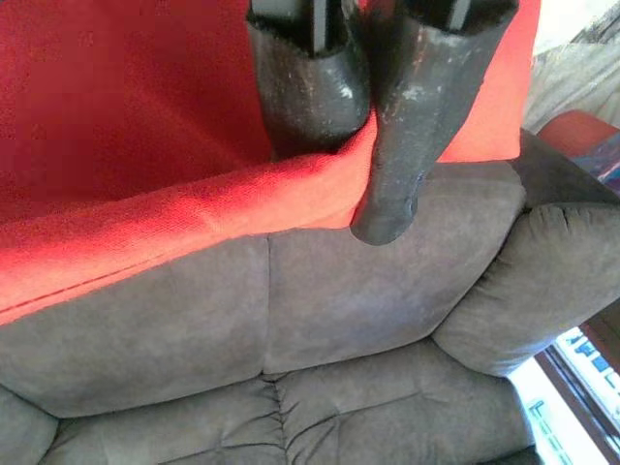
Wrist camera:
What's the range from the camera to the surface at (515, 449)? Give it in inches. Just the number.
38.9
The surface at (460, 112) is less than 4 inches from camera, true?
yes
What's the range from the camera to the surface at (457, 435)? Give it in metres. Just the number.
0.959
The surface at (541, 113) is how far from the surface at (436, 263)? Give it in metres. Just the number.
0.758
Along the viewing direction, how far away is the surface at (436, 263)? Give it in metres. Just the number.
0.727
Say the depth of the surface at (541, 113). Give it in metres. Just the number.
1.152
